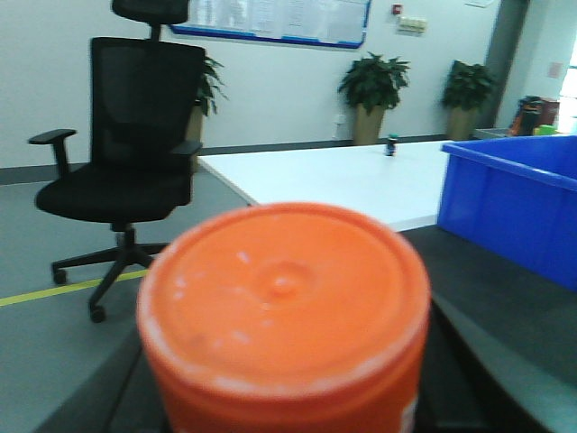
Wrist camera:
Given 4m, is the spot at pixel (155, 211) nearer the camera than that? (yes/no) yes
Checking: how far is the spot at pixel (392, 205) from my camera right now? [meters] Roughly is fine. 1.09m
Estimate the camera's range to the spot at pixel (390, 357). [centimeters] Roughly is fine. 7cm
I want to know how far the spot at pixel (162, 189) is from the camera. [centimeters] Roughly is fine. 182cm
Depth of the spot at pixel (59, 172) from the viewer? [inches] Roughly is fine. 72in
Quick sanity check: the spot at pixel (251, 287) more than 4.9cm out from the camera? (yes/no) yes
